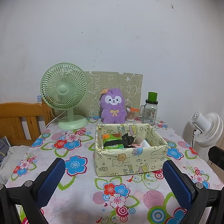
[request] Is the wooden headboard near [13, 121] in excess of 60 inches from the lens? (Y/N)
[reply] N
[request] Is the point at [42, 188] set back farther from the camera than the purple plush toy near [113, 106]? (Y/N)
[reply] N
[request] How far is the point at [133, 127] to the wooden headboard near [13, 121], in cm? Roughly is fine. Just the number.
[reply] 87
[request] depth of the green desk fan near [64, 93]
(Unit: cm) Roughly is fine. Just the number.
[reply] 47
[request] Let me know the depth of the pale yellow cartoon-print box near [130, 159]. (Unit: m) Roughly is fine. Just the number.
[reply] 0.28
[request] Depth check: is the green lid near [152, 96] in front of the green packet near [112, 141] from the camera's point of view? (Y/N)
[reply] N
